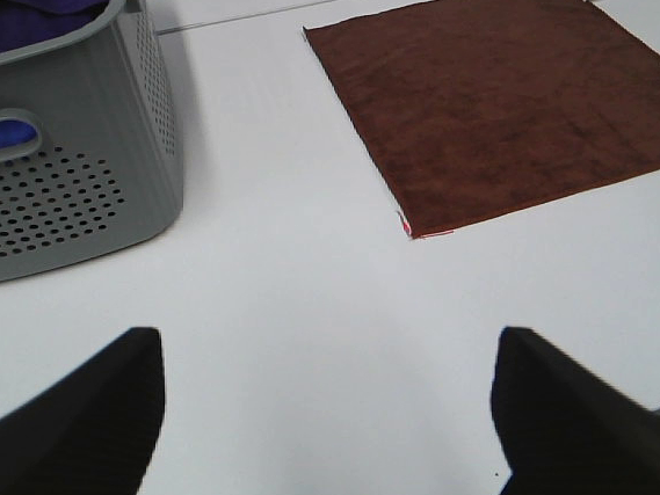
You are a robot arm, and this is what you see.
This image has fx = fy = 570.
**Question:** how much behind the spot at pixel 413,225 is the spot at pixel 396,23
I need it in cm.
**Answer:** With the spot at pixel 413,225 set to zero depth, the spot at pixel 396,23 sits at 18.7 centimeters.

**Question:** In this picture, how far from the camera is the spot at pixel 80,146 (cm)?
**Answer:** The spot at pixel 80,146 lies at roughly 37.2 centimeters from the camera.

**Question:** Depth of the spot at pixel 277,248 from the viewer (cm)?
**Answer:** The spot at pixel 277,248 lies at roughly 46.3 centimeters from the camera.

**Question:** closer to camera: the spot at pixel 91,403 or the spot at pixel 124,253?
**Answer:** Out of the spot at pixel 91,403 and the spot at pixel 124,253, closest to the camera is the spot at pixel 91,403.

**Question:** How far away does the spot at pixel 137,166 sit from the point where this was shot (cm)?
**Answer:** The distance between the camera and the spot at pixel 137,166 comes out to 40.8 centimeters.

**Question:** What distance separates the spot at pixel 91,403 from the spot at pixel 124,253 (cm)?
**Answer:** The segment joining the spot at pixel 91,403 and the spot at pixel 124,253 has a length of 40.3 centimeters.

